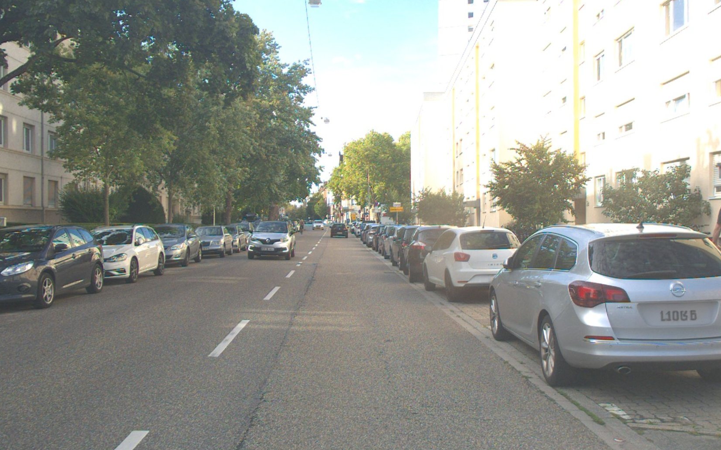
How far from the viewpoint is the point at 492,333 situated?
32.8ft

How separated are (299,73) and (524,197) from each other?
128ft

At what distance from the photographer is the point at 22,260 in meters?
12.3

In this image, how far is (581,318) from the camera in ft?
20.0

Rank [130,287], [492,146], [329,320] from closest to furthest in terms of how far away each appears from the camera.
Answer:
1. [329,320]
2. [130,287]
3. [492,146]

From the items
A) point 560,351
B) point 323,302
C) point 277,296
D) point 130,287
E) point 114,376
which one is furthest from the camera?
point 130,287

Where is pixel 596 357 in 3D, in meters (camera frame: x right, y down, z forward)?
(2.01, 1.08, 5.98)

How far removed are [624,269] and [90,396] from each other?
473 centimetres

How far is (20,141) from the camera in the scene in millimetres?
41013

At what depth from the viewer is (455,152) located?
71167 millimetres

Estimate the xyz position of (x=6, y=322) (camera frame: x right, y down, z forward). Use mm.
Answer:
(-5375, 1414, 10764)

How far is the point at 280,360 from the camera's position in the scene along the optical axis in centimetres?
794

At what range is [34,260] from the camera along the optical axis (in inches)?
490

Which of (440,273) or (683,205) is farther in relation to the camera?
(683,205)

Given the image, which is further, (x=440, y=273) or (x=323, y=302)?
(x=440, y=273)

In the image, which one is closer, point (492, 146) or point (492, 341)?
point (492, 341)

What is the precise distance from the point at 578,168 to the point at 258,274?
17361 millimetres

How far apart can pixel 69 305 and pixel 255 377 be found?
7159 mm

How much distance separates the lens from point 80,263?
14.2 meters

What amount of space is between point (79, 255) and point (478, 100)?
1801 inches

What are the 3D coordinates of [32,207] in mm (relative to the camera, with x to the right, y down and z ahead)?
(-19629, -1005, 42410)

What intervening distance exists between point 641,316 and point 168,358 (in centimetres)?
498

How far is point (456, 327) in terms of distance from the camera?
34.3 ft
